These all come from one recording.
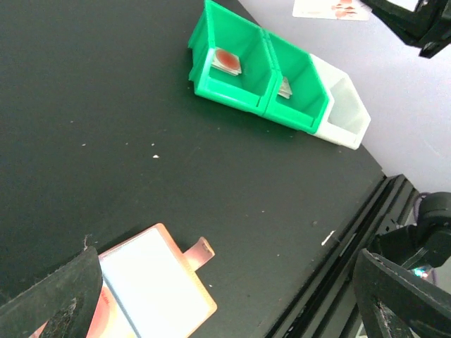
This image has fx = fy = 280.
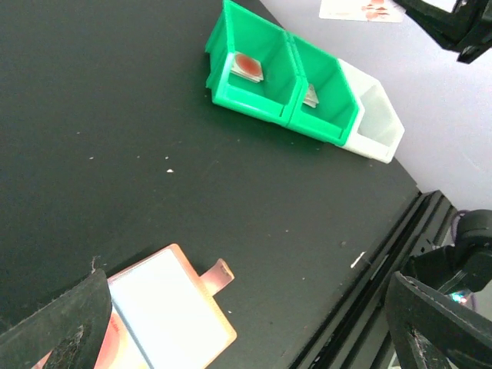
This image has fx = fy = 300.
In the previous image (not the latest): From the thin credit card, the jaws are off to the left as seen in the photo.
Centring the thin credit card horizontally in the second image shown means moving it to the left.
